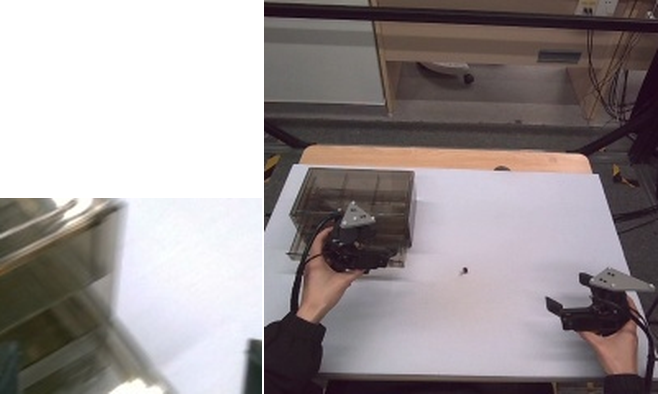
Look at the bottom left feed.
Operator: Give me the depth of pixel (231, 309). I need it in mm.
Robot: 249
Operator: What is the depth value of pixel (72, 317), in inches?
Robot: 8.7
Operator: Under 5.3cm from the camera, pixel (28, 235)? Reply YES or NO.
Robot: NO
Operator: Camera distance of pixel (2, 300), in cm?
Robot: 12.7
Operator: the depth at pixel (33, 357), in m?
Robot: 0.211
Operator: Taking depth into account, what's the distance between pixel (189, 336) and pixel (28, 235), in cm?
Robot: 13.3
